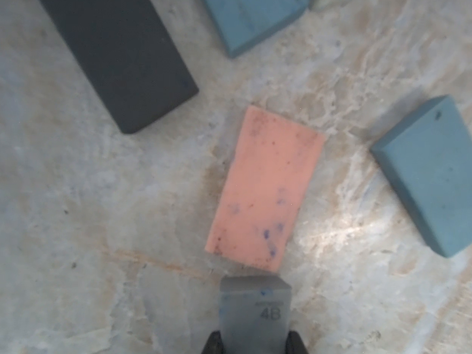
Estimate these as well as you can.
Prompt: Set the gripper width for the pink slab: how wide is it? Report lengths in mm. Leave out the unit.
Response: 24

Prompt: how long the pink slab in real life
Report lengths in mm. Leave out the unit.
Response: 44

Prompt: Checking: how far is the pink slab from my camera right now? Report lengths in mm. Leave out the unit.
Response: 78

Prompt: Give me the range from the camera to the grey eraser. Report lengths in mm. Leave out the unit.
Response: 84

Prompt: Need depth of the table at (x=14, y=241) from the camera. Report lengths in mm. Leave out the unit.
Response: 85

